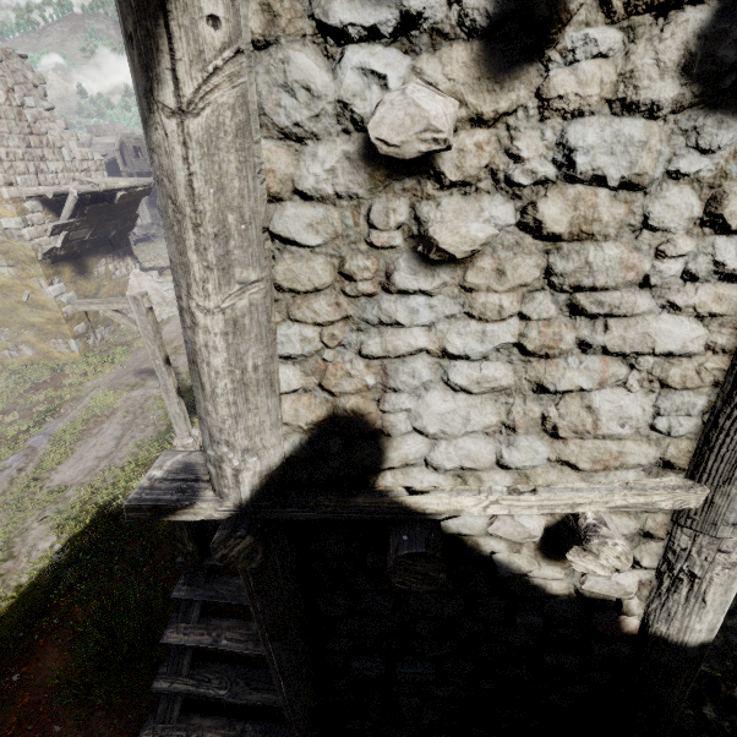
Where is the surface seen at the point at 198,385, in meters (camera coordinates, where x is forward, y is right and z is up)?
(1.99, -0.87, -0.08)

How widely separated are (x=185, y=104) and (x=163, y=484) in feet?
6.88

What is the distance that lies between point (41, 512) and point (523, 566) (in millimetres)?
11183

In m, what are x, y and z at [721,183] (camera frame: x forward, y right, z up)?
(1.54, 1.37, 0.72)

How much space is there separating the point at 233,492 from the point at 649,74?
263 centimetres

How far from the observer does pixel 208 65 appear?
1390mm

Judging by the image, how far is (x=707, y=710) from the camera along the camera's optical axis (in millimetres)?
4557

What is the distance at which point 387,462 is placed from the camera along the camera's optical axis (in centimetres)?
219

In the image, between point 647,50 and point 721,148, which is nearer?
point 647,50

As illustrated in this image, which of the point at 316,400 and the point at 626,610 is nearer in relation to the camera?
the point at 316,400

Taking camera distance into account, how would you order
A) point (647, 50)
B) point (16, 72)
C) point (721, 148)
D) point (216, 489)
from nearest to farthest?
point (647, 50) < point (721, 148) < point (216, 489) < point (16, 72)

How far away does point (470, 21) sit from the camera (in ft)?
4.58

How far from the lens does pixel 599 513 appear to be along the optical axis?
2168mm

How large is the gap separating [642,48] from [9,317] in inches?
797

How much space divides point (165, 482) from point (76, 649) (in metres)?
6.90

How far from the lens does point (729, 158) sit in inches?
59.1

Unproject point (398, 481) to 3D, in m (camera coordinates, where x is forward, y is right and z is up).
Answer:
(2.24, 0.17, -0.65)

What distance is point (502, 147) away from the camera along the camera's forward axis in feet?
5.12

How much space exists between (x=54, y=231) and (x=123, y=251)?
17.7 ft

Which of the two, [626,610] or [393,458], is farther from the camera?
[626,610]

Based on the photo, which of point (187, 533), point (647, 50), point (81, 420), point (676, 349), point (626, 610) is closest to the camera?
point (647, 50)

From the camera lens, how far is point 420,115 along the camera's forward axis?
1.41 m

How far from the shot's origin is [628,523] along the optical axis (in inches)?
88.3
